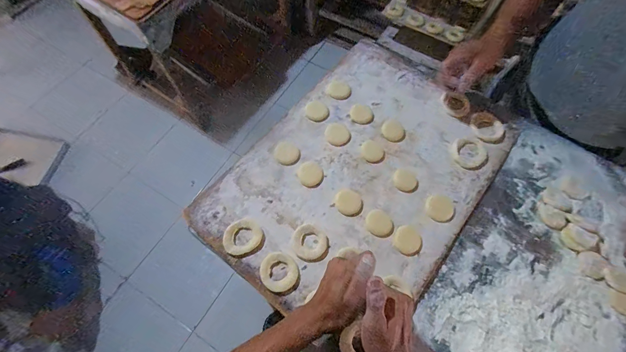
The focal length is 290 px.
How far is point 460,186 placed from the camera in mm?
578

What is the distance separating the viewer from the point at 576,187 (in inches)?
23.12

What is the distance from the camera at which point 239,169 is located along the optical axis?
586mm

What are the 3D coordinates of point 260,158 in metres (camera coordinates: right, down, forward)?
(-0.106, -0.036, 0.597)

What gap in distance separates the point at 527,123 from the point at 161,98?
0.765 meters

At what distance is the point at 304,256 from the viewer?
0.515 m

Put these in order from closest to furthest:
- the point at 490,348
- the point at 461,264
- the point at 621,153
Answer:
the point at 490,348 → the point at 461,264 → the point at 621,153

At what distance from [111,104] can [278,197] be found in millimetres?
304

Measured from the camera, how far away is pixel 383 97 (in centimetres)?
66.4

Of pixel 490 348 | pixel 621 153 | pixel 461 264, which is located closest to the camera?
pixel 490 348

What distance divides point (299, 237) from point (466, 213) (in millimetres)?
322

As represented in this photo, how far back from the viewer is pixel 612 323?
487 millimetres

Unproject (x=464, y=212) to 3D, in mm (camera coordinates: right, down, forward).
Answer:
(287, 70, 559)

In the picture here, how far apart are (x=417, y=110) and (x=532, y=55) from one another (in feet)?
0.968

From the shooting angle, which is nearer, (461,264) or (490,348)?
(490,348)

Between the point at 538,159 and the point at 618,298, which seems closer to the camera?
the point at 618,298

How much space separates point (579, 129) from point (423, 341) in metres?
0.558

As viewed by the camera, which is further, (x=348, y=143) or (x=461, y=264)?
(x=348, y=143)

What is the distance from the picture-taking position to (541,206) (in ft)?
1.884

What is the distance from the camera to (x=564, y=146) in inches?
25.16

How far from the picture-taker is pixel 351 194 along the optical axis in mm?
568

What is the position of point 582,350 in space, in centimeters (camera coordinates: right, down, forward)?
(42.6, 27.6, 46.5)

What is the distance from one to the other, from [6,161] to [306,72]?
20.65 inches
